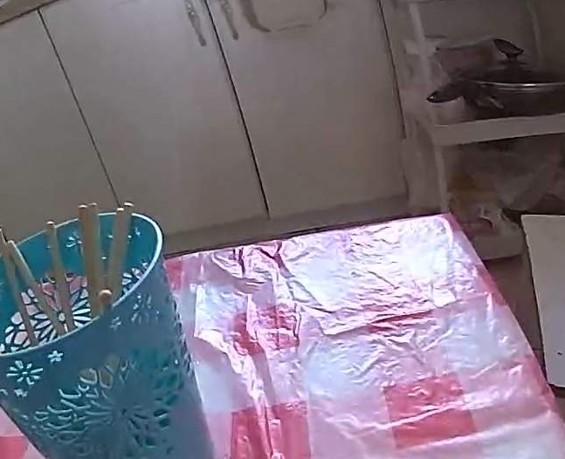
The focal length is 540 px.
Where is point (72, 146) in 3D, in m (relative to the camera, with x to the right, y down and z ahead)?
(-0.508, -0.221, 1.260)

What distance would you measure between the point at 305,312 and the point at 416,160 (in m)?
0.760

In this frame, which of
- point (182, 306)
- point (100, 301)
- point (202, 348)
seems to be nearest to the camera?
point (100, 301)

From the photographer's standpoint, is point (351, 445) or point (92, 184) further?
point (92, 184)

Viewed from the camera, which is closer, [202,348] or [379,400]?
[379,400]

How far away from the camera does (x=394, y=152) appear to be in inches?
50.34

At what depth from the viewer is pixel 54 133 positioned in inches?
48.80

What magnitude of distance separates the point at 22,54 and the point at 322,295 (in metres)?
1.042

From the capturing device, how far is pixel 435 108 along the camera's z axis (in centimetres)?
99.4

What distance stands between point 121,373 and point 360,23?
1066mm

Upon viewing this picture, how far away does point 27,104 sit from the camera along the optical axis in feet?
3.922

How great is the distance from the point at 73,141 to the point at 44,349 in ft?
3.781

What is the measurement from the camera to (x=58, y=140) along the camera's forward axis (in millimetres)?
1246

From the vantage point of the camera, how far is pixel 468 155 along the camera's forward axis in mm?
1097

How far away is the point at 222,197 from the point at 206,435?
104.8 centimetres

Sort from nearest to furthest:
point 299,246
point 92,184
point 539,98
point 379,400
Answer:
point 379,400, point 299,246, point 539,98, point 92,184

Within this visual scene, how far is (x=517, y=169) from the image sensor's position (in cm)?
109.5

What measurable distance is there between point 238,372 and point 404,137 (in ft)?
3.225

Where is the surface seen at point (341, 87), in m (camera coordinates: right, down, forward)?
(0.143, -0.323, 1.197)

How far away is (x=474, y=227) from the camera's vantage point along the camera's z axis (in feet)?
3.597

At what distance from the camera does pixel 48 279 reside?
31.6cm

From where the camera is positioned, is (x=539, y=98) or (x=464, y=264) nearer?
(x=464, y=264)

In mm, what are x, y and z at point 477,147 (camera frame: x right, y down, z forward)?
(426, -186, 1103)
